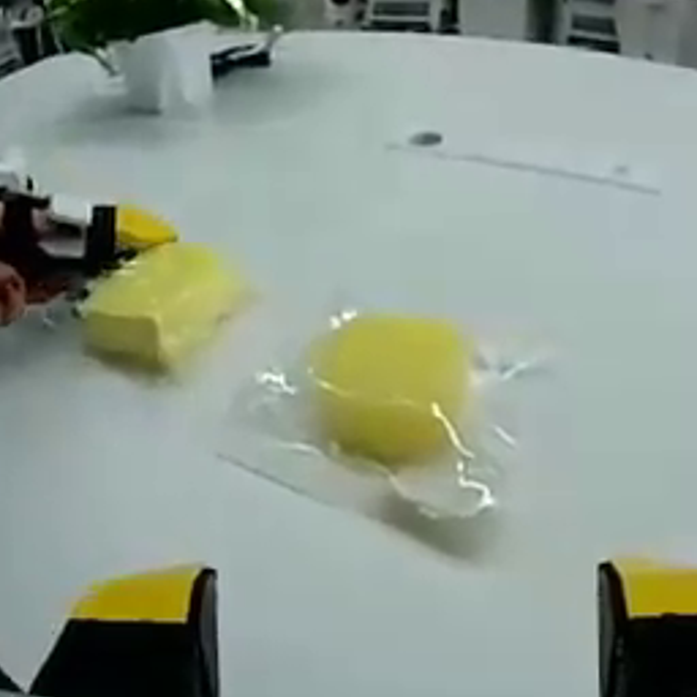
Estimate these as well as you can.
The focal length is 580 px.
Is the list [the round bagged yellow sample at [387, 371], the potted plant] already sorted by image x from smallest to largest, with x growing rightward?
no
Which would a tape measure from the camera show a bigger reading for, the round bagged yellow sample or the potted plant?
the potted plant
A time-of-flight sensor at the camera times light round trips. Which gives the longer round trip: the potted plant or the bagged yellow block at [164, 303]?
the potted plant
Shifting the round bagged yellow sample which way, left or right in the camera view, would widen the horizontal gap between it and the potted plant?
right
